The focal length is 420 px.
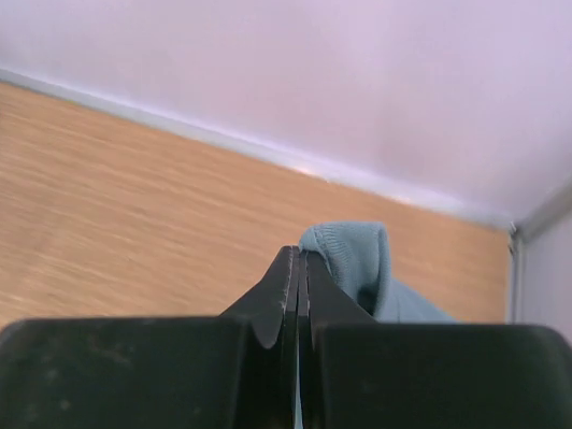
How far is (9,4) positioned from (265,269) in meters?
0.585

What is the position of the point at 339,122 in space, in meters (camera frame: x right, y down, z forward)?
(0.085, -0.147, 0.664)

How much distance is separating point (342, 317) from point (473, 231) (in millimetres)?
720

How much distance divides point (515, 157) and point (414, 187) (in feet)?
0.591

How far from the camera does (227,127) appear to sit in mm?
768

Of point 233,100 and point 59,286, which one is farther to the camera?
point 233,100

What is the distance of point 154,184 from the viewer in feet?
2.399

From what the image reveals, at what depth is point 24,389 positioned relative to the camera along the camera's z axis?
33mm

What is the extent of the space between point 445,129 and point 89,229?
0.574 m

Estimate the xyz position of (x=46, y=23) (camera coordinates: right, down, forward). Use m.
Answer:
(-0.386, -0.310, 0.686)

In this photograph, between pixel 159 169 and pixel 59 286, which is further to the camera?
pixel 159 169

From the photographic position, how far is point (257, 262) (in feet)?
2.220

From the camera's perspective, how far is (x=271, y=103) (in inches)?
26.65

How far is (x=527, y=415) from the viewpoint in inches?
1.18

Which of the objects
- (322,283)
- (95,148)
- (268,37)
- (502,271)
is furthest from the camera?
(95,148)

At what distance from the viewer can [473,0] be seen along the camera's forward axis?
0.437 metres

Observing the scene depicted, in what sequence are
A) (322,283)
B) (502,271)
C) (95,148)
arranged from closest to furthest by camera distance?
1. (322,283)
2. (502,271)
3. (95,148)

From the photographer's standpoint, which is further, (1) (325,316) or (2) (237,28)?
(2) (237,28)

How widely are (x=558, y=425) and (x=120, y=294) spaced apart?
674mm

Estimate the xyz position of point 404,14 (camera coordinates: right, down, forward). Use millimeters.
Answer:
(139, -233, 476)

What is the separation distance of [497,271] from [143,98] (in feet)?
2.281

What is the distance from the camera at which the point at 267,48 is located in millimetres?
585

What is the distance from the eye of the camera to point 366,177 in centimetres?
75.3
